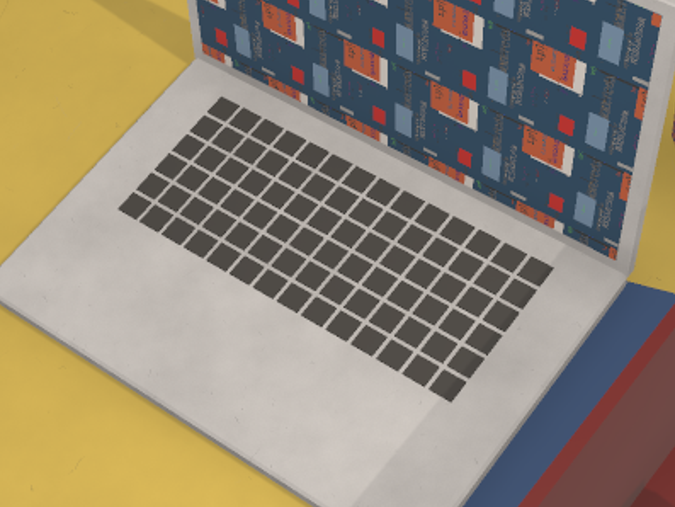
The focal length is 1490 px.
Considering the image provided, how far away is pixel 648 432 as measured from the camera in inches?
30.55

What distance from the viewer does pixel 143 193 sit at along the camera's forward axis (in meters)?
0.982

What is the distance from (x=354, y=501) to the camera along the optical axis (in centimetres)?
84.3

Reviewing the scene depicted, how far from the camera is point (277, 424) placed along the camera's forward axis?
0.876 meters

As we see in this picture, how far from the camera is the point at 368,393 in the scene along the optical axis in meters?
0.881

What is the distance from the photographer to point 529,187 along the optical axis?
0.911 meters

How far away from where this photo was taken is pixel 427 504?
0.838 m
